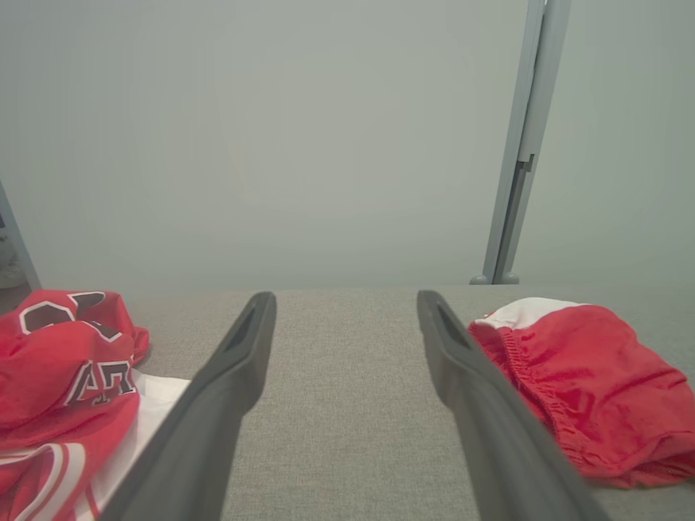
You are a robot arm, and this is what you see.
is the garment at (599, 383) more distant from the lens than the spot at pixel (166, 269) no
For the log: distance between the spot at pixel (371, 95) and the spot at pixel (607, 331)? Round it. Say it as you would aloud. fifty-three centimetres
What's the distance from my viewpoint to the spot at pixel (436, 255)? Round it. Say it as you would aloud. seventy-nine centimetres
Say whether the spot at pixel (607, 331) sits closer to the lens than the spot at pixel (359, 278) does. yes
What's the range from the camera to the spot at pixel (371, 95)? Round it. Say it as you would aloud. sixty-five centimetres
